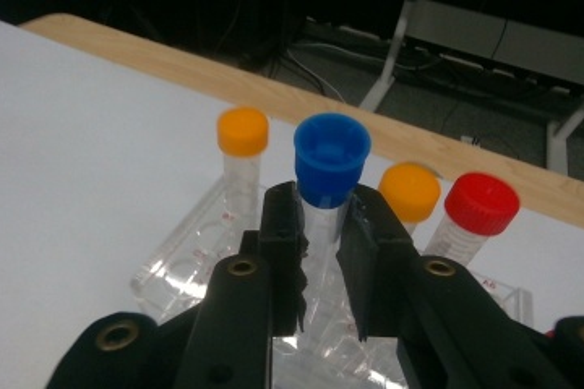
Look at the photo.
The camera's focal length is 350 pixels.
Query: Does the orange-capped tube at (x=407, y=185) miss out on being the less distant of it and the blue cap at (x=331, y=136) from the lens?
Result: Yes
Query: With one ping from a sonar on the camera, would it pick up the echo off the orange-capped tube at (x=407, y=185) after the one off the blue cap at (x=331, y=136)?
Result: Yes
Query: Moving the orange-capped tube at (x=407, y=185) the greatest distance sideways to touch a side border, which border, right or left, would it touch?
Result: Left
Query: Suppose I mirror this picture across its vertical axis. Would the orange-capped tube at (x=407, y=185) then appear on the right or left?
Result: Left
